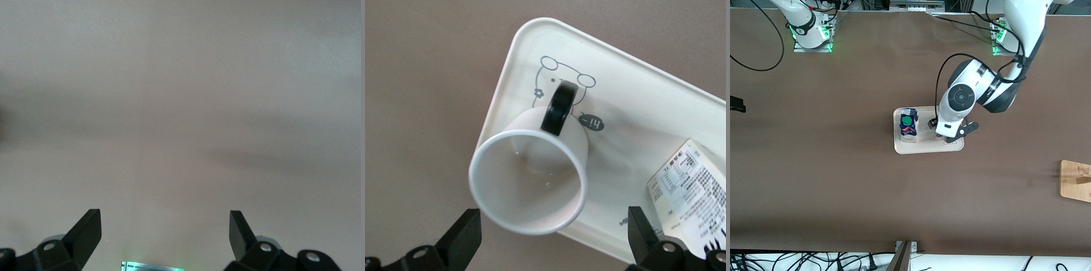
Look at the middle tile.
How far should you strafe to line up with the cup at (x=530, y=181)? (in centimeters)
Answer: left: 3.6 cm
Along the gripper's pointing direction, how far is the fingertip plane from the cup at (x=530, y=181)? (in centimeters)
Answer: ~11.3 cm
